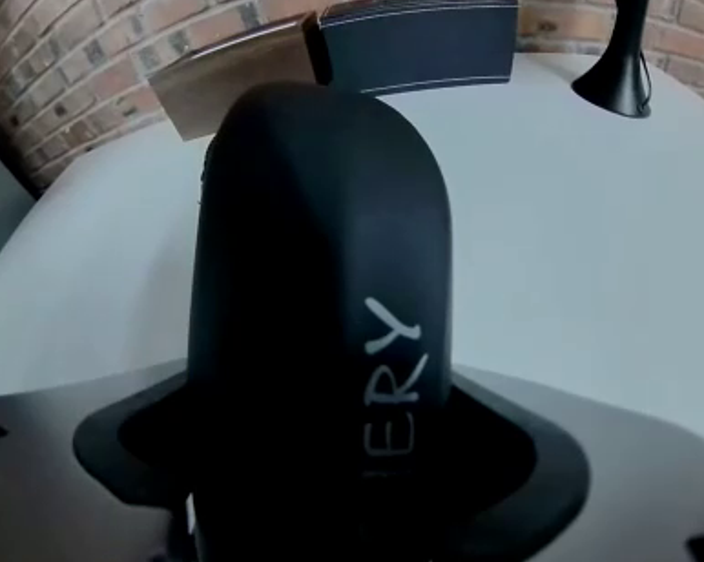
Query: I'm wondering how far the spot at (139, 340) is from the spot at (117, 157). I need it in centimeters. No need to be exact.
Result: 40cm
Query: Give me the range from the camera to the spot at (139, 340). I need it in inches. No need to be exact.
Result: 7in
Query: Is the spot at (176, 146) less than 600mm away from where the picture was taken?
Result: yep
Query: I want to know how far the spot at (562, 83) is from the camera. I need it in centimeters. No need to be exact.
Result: 24cm
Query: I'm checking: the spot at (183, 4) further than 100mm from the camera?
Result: yep
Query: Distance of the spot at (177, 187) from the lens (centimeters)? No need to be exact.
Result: 25cm
